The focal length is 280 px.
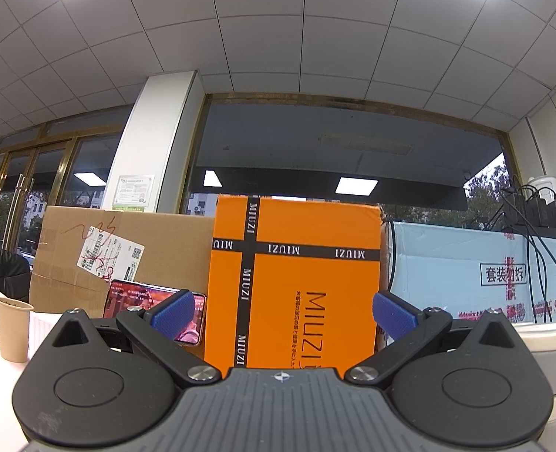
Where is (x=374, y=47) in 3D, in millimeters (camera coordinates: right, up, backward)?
(723, 1348, -1680)

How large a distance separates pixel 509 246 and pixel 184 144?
220.8 cm

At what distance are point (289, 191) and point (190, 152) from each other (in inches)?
72.05

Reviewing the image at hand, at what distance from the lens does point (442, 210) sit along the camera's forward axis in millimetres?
3414

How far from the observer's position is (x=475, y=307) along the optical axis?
12.82 inches

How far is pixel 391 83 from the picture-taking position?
203.1cm

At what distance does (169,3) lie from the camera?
1352 millimetres

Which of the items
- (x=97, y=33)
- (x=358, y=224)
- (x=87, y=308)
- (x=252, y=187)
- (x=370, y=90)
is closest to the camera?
(x=358, y=224)

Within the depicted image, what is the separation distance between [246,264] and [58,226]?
1.332 feet

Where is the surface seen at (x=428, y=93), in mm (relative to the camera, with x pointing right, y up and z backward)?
(1370, 1210, -2054)

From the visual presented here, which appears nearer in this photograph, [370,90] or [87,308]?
[87,308]

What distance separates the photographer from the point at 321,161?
11.627ft

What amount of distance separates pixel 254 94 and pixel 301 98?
0.443 metres

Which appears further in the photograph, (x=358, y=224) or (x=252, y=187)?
(x=252, y=187)

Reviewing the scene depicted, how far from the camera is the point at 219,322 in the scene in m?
0.304

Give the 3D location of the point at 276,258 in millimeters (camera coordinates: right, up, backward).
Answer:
(-1, -37, -318)

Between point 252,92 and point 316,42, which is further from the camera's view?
point 252,92

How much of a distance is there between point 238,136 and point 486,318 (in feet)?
10.709

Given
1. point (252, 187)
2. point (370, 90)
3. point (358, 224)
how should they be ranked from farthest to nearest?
point (252, 187) → point (370, 90) → point (358, 224)

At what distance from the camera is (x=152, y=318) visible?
0.096 m

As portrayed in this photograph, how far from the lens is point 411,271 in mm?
340

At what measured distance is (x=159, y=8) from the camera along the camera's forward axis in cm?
138.6

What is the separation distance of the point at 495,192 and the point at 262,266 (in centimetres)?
361.0
